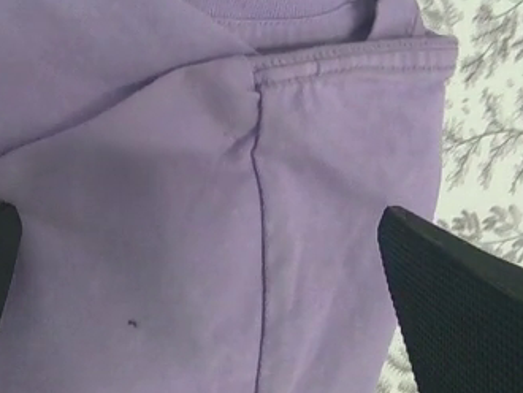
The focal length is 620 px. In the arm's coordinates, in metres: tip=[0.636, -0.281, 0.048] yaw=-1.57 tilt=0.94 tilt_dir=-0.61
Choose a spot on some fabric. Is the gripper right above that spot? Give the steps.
Fabric: pixel (202, 135)
Where the gripper would land: (138, 197)
Gap right in the image ~ 0.020 m
Gap up in the image ~ 0.015 m
Image right, in the arm's axes = (cos(yaw), sin(yaw)) = (cos(-1.57), sin(-1.57)) = (0.001, -1.000)
Image up, in the arm's axes = (-sin(yaw), cos(yaw)) = (1.000, 0.001)
Move = gap right * image right + gap up * image up = 0.020 * (0.001, -1.000) + 0.015 * (1.000, 0.001) = (0.015, -0.020) m
Goal = tip + move = (0.636, -0.281) + (0.015, -0.020) = (0.651, -0.301) m
Distance to move = sqrt(0.015**2 + (-0.020)**2) = 0.025 m
Lined up (within 0.02 m)? 0.025 >= 0.02, so no
